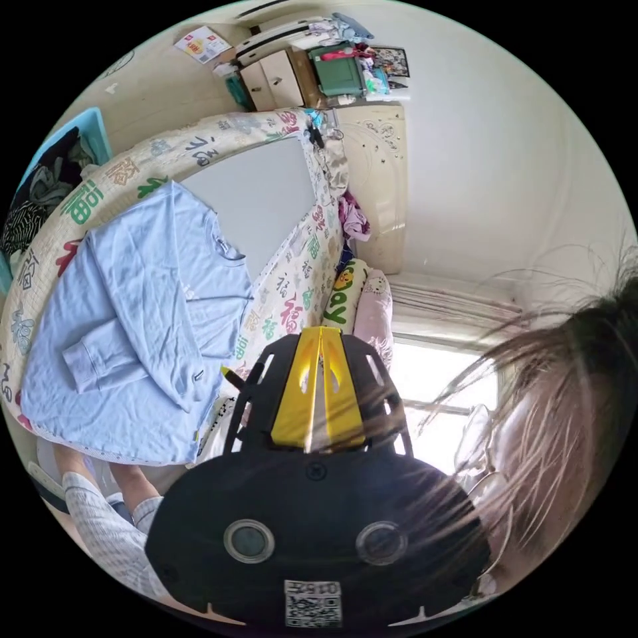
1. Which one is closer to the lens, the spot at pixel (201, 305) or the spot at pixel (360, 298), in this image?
That would be the spot at pixel (201, 305).
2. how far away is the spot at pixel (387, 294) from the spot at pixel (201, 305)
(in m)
About 1.37 m.
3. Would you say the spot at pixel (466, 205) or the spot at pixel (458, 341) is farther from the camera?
The spot at pixel (458, 341), by depth.
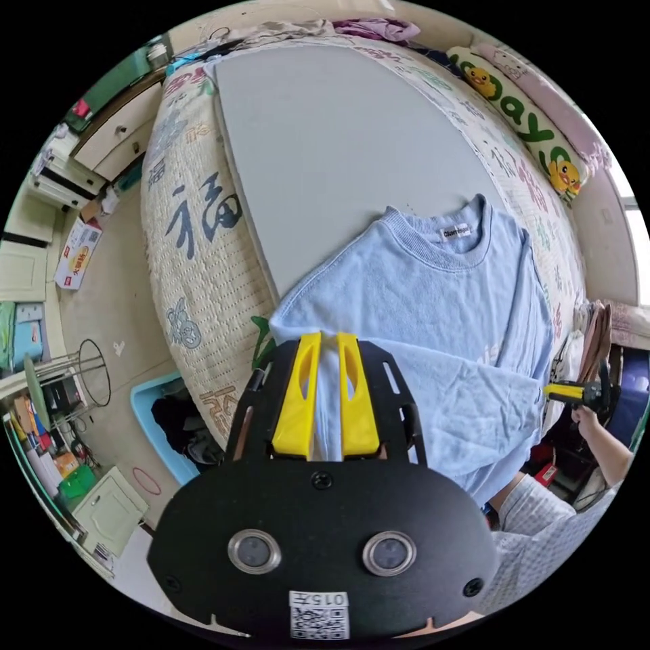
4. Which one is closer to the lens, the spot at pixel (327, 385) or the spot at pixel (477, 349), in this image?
That would be the spot at pixel (327, 385).
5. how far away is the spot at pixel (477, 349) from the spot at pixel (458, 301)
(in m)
About 0.08 m.
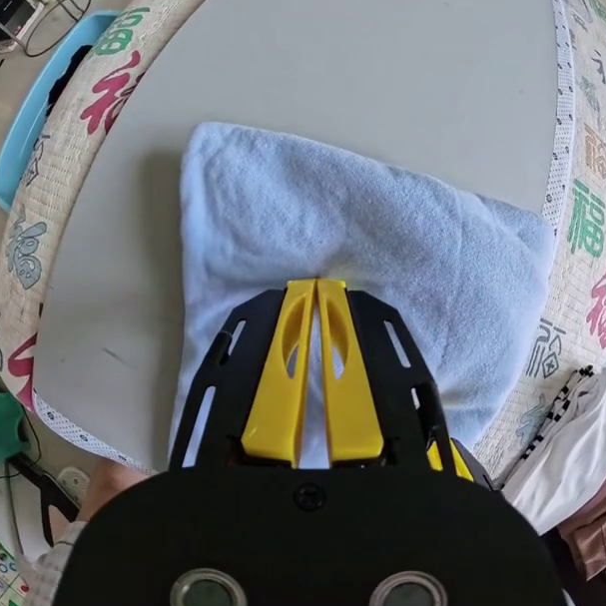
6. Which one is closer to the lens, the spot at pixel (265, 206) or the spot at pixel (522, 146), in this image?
That would be the spot at pixel (265, 206).
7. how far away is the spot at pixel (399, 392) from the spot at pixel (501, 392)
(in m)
About 0.16 m.
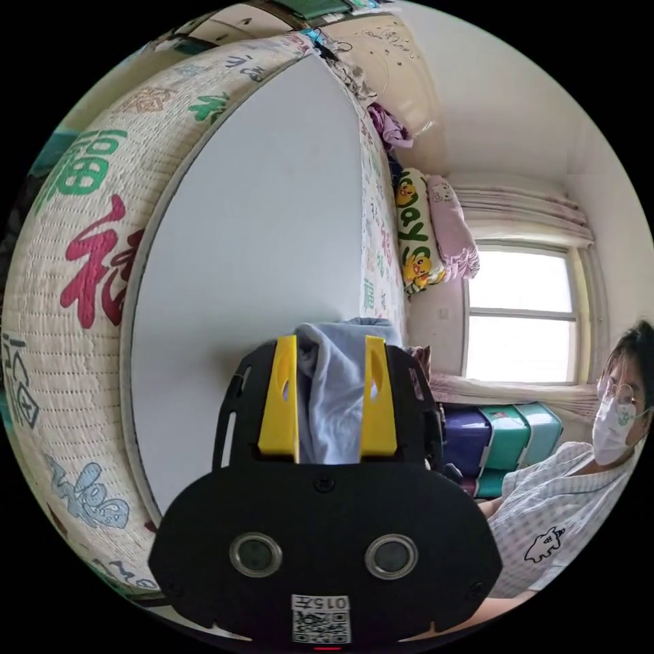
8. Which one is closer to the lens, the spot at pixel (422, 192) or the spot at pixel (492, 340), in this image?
That would be the spot at pixel (422, 192).
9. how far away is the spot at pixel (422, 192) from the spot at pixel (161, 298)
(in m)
About 1.63 m.
